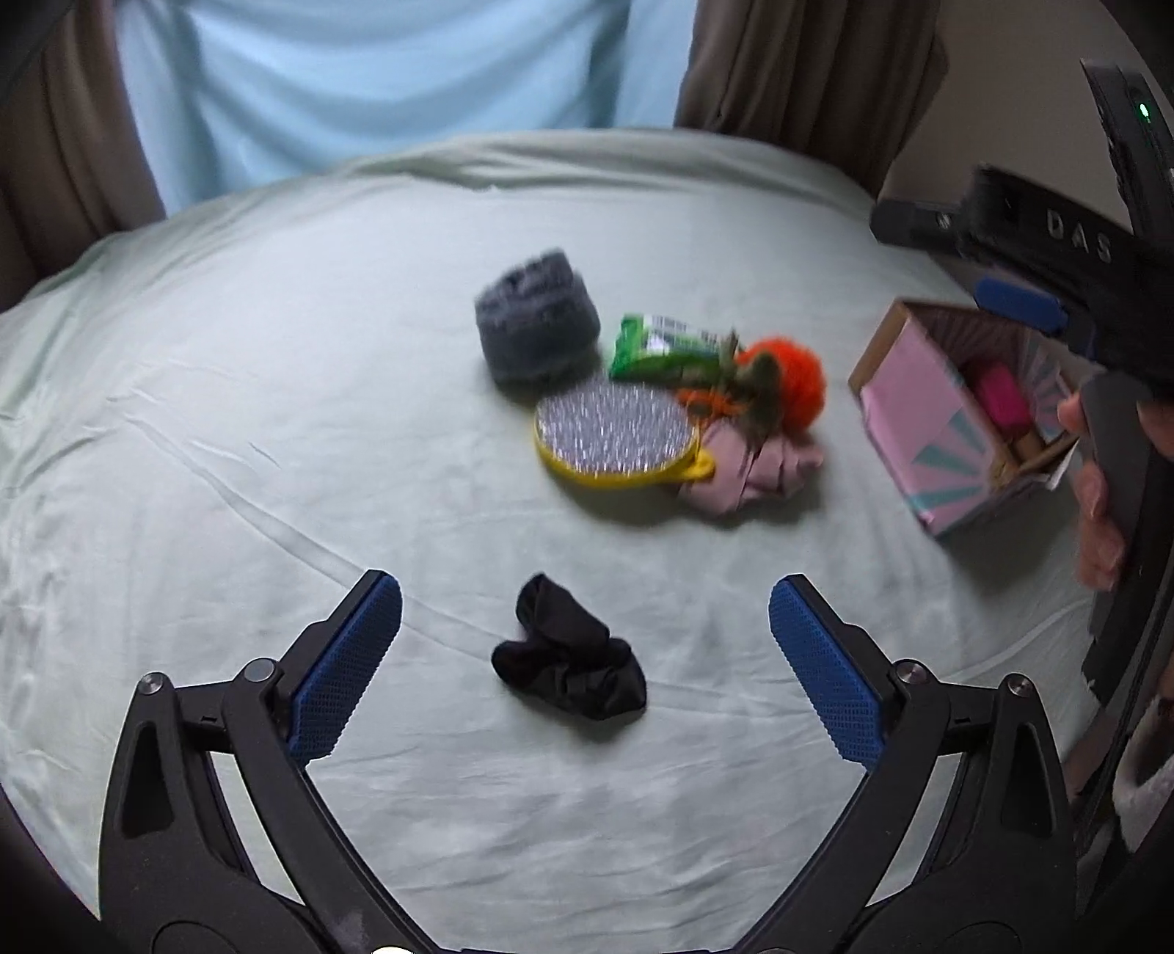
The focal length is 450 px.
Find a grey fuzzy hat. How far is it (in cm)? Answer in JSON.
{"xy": [534, 327], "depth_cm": 28.2}
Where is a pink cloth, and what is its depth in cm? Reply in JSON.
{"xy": [749, 470], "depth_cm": 27.3}
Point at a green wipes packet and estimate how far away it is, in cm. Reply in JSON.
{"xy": [661, 346], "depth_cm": 30.3}
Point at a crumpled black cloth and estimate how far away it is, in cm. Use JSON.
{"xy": [569, 661], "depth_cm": 19.5}
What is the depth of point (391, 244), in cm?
40.8
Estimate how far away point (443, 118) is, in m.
0.698
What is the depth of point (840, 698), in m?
0.067
